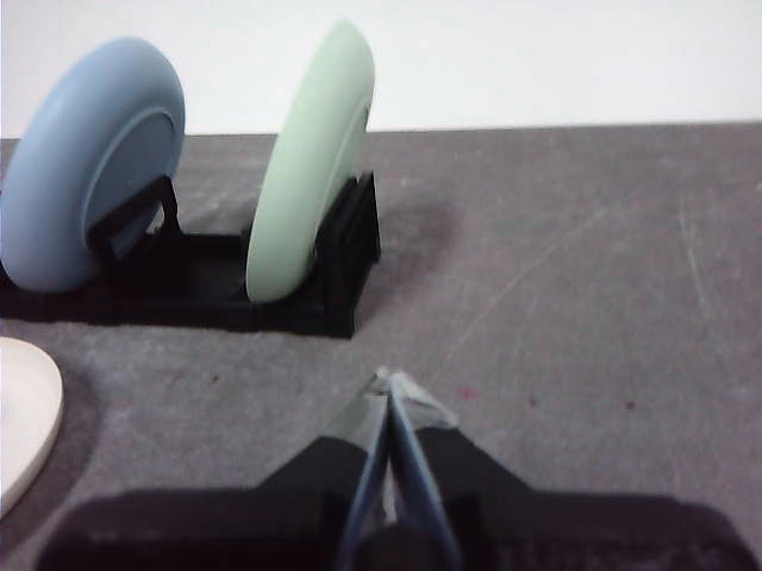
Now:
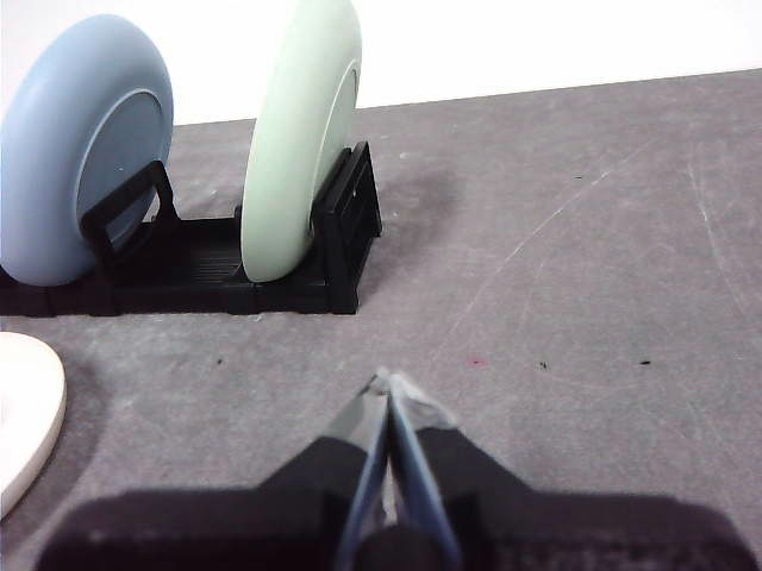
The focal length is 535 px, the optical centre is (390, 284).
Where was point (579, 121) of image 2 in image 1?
[576, 161]
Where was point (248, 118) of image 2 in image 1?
[254, 133]
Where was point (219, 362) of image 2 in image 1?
[215, 379]
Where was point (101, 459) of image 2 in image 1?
[94, 471]
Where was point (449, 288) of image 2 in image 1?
[444, 319]
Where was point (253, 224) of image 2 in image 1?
[260, 246]
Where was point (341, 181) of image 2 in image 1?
[346, 209]
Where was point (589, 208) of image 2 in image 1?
[583, 248]
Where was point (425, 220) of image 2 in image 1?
[423, 249]
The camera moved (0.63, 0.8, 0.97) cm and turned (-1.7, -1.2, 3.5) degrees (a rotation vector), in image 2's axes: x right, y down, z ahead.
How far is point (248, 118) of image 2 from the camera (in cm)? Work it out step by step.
Match in image 1: (254, 133)
Lens distortion: small
Without the rotation = (254, 133) rotated by (1.7, 1.2, -3.5) degrees = (255, 125)
Shift in x = 255 - 248 = 7 px, too small to triangulate
Estimated depth ≈ 78.1 cm
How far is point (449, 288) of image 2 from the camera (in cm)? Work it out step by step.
Match in image 1: (444, 319)
Lens distortion: small
Without the rotation = (444, 319) rotated by (1.7, 1.2, -3.5) degrees = (457, 299)
Shift in y = 299 - 288 = 11 px
Pixels from centre = 299 - 284 = 15 px
Depth = (focal length * move down - pixels from centre * move ahead) / shift = (535 * 0.8 - 15 * 0.97) / 11 = (428 - 14.55) / 11 = 413.45 / 11 = 37.6 cm
